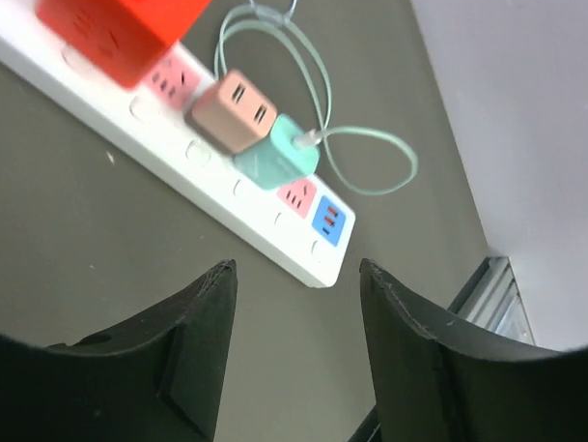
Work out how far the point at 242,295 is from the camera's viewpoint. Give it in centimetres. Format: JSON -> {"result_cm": 29.3}
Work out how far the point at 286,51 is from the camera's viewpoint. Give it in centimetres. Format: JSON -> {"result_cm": 36.3}
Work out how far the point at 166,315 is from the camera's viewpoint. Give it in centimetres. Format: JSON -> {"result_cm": 9.0}
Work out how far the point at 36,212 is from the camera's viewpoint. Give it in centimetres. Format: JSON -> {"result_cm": 20.9}
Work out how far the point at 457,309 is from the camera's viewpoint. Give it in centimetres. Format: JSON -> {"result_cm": 54.3}
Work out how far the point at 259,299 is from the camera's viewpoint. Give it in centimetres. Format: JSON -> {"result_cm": 30.2}
